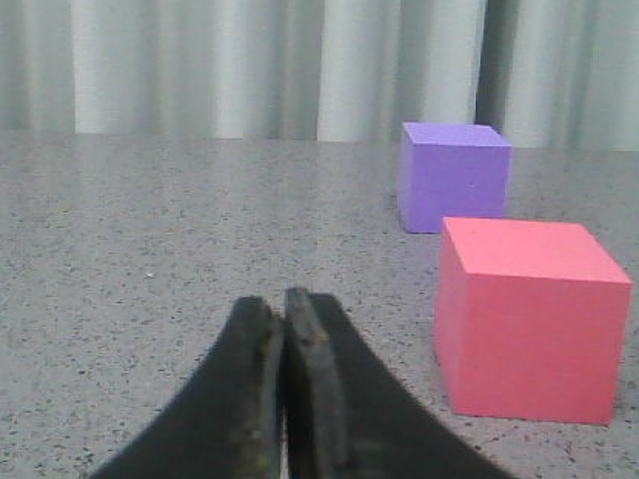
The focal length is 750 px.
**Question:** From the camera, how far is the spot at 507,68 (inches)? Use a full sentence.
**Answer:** The spot at 507,68 appears at a camera distance of 28.1 inches.

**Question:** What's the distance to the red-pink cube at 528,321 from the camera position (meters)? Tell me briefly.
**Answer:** The red-pink cube at 528,321 sits 0.292 meters from the camera.

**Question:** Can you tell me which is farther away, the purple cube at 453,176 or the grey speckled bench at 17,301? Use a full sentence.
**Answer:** Comparing the grey speckled bench at 17,301 and the purple cube at 453,176, the more distant object is the purple cube.

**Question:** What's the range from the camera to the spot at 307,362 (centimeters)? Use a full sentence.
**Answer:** The camera is separated from the spot at 307,362 by 9.9 centimeters.

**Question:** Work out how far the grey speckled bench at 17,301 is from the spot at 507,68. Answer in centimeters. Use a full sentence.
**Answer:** The straight-line distance between the grey speckled bench at 17,301 and the spot at 507,68 is 50.8 centimeters.

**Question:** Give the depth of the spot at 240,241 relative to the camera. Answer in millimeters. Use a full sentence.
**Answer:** The camera is separated from the spot at 240,241 by 465 millimeters.

